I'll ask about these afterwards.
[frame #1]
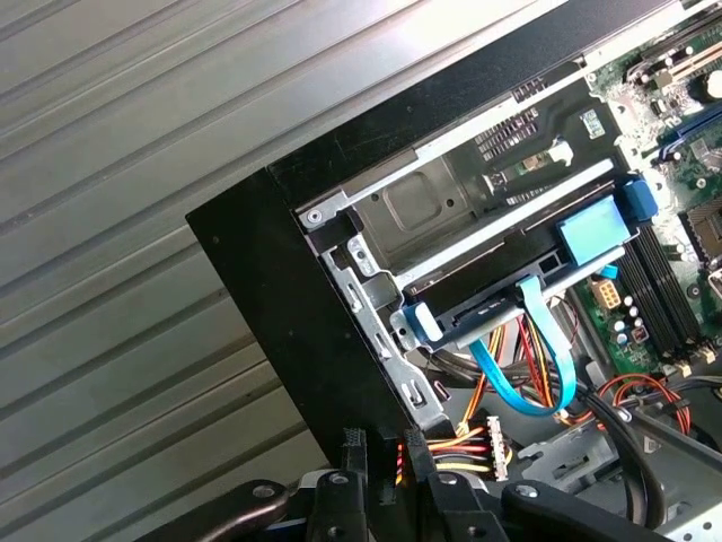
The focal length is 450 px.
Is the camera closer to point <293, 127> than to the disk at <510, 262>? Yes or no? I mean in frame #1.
No

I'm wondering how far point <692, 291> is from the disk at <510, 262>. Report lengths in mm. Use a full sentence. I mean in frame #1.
The straight-line distance between the disk at <510, 262> and point <692, 291> is 242 mm.

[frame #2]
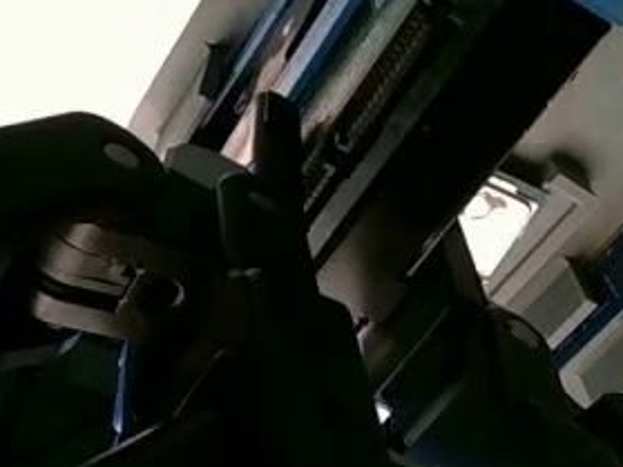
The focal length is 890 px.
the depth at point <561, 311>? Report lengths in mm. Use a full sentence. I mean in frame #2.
Point <561, 311> has a depth from the camera of 294 mm.

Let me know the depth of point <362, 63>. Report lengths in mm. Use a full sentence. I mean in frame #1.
The camera is separated from point <362, 63> by 335 mm.

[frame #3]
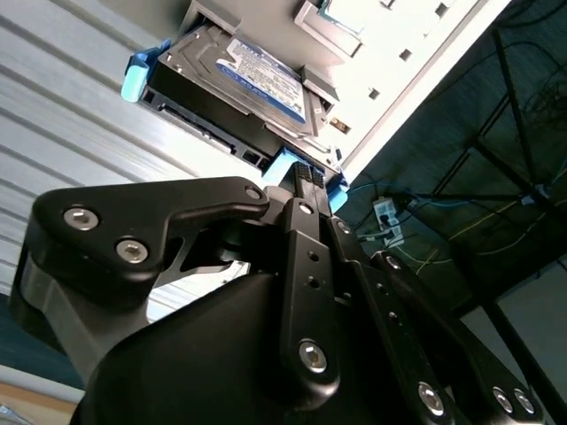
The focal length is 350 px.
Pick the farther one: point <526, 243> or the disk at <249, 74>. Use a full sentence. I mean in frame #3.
In terms of distance to the camera, between point <526, 243> and the disk at <249, 74> the larger belongs to point <526, 243>.

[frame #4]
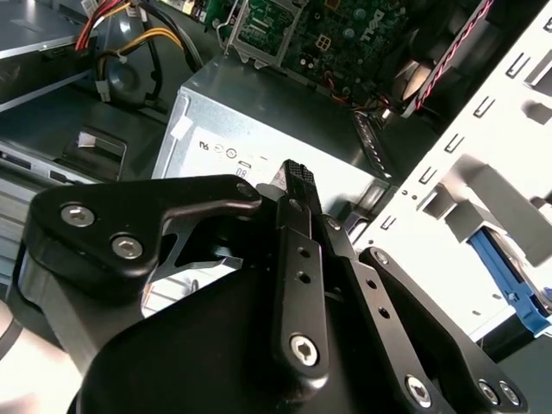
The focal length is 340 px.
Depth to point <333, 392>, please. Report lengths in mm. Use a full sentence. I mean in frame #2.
The depth at point <333, 392> is 86 mm.

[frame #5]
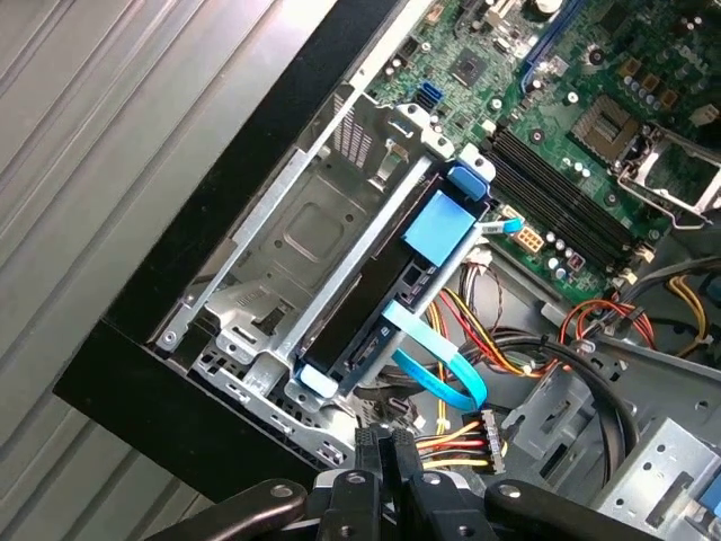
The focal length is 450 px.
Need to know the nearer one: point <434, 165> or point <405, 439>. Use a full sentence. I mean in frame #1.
Of point <434, 165> and point <405, 439>, the shallower in depth is point <405, 439>.

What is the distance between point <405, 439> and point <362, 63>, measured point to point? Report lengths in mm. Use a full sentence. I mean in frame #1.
The distance of point <405, 439> from point <362, 63> is about 287 mm.

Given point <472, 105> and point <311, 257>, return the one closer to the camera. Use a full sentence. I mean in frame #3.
Looking at point <472, 105> and point <311, 257>, what sits nearer the lens is point <311, 257>.

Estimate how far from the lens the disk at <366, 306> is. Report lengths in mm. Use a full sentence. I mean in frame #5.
The depth at the disk at <366, 306> is 193 mm.

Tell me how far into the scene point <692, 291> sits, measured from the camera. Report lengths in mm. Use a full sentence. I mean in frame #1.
The distance from the camera to point <692, 291> is 339 mm.

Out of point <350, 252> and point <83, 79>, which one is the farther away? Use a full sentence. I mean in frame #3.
Comparing how far point <350, 252> and point <83, 79> are from the camera, the farther is point <83, 79>.

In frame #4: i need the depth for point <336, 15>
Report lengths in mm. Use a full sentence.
The z-distance from the camera to point <336, 15> is 283 mm.

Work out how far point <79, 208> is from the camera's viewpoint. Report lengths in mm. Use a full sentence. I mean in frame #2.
The camera is separated from point <79, 208> by 100 mm.

